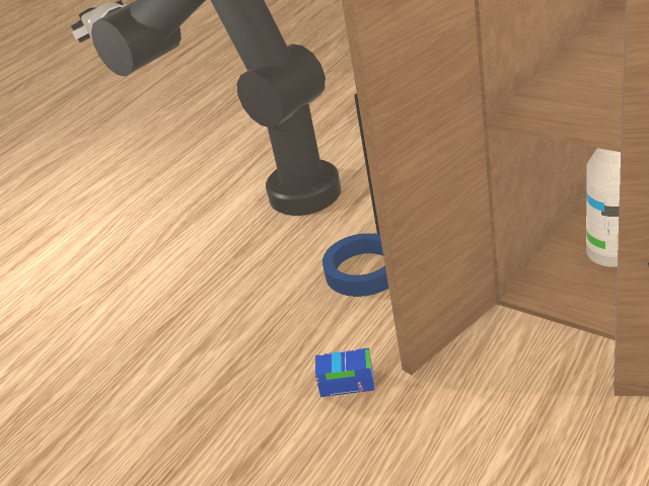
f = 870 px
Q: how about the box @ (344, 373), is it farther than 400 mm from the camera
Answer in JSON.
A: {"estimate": true}
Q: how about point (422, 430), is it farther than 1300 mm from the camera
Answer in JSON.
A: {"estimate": false}
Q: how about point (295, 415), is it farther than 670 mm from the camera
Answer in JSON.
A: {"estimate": true}
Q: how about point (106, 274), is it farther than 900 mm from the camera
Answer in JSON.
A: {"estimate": true}
